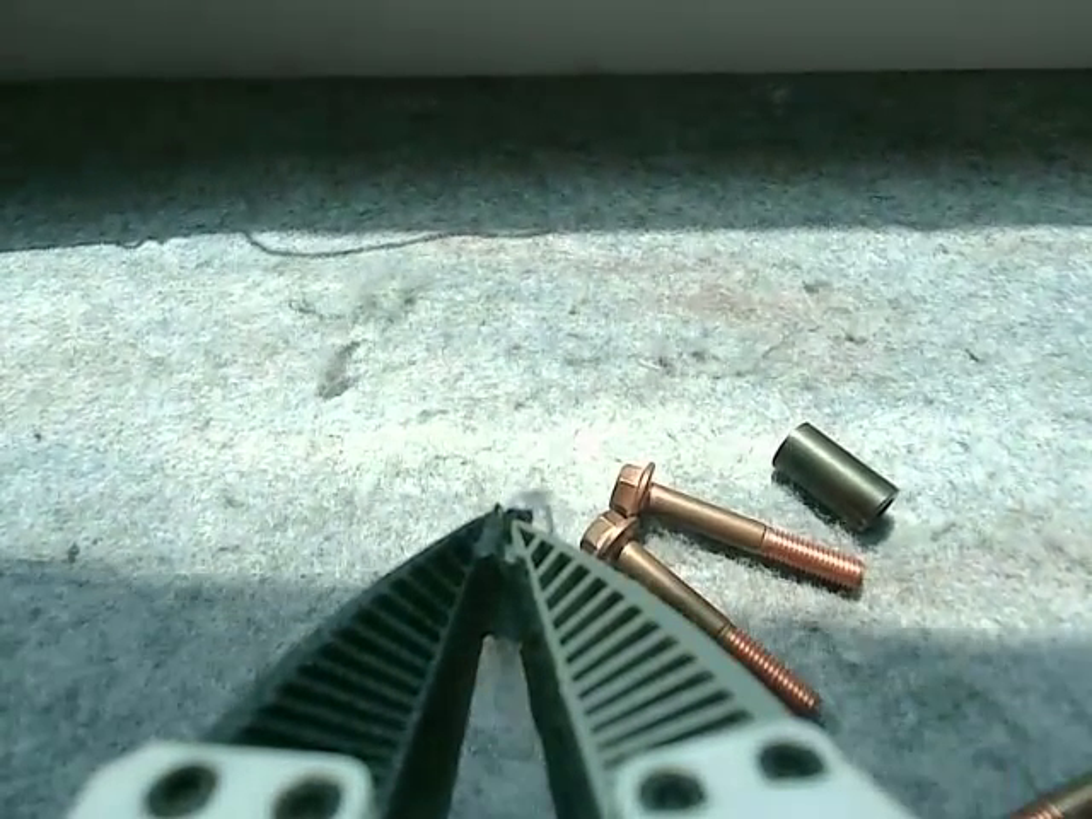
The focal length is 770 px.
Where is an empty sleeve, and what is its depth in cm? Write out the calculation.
Position in the image: (838, 476)
Endpoints: (784, 442), (883, 514)
Size in the image = sqrt((883 - 784)**2 + (514 - 442)**2) = 122 px
Actual size ~ 3.5 cm
Distance = focal length * actual size / size in the image = 770 * 3.5 / 122 = 22.1 cm
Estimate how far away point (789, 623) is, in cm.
21.6
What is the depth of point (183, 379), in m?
0.28
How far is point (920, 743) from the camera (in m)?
0.20
